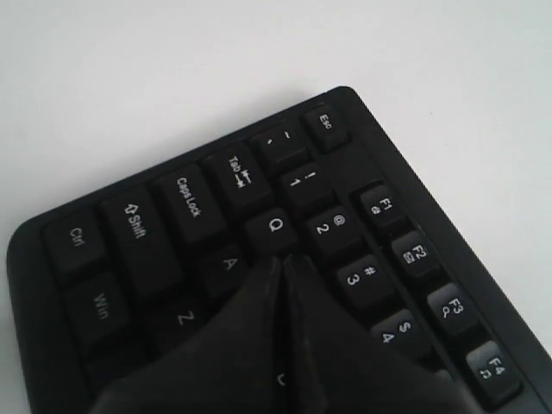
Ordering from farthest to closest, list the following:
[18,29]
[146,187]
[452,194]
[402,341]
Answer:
[18,29] → [452,194] → [146,187] → [402,341]

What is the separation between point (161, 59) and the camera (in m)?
0.194

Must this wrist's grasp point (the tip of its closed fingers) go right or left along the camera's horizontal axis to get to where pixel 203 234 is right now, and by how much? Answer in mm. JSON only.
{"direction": "left", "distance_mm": 25}

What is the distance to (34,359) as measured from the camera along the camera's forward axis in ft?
0.423

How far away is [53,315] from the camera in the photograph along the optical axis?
133 mm

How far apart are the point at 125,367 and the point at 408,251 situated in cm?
9.3

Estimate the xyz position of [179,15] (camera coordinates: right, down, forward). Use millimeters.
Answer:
(-46, -84, 206)

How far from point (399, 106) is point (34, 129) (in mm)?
155

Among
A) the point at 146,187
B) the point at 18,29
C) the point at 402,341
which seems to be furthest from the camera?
the point at 18,29

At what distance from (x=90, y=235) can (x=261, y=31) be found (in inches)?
4.87

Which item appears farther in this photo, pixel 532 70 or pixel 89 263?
pixel 532 70

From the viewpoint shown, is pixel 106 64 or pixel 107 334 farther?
pixel 106 64

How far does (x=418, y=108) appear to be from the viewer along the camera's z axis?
190 mm

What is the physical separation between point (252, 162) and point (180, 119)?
4.8 cm

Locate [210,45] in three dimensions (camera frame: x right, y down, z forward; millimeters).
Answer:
(-31, -67, 199)

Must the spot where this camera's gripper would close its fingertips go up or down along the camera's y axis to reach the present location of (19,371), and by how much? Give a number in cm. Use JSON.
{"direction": "down", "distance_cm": 2.5}

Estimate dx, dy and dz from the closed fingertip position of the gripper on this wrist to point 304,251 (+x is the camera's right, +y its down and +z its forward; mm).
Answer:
(8, -13, 20)

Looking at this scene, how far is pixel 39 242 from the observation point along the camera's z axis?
14.3cm

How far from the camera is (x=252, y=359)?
0.065 metres

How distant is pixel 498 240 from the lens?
0.165 metres

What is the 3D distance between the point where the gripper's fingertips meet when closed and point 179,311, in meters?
0.032

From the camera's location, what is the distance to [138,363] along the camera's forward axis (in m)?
0.124

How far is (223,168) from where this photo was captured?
15.1 centimetres

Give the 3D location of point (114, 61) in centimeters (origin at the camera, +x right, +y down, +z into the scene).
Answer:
(-7.2, -5.7, 19.2)

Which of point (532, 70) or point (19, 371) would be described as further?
point (532, 70)

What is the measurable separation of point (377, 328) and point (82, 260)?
94 millimetres

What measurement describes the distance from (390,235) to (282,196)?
0.126ft
